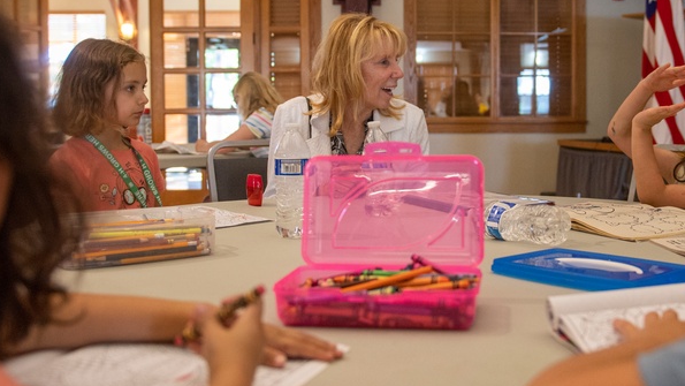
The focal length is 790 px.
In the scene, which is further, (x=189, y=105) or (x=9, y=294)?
(x=189, y=105)

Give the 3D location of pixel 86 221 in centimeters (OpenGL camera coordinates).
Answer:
(-26, -3, -84)

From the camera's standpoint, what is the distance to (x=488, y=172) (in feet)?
20.6

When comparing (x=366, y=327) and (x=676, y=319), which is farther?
(x=366, y=327)

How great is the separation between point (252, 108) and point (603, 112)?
10.2ft

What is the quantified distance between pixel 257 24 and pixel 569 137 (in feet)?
8.67

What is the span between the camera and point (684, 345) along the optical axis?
1.59 feet

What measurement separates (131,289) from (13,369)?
1.19ft

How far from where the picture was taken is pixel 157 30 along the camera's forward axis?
634 centimetres

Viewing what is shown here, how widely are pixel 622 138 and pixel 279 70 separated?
4310mm

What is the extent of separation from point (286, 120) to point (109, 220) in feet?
4.41

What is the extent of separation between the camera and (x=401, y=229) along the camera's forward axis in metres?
1.26

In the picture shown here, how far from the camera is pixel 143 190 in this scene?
7.83 feet

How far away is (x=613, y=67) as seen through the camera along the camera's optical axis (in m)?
6.32

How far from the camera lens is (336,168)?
1.30m

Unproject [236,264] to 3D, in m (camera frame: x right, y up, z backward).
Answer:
(-0.17, -0.11, -1.28)

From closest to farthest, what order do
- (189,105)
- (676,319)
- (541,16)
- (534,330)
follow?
(676,319) < (534,330) < (541,16) < (189,105)

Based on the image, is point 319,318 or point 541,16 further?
point 541,16

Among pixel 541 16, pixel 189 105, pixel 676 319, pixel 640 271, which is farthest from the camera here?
pixel 189 105

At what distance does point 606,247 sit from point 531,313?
54cm

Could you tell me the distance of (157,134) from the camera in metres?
6.54

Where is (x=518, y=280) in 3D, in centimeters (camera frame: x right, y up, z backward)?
(26, -13, -113)

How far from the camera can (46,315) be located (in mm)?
759
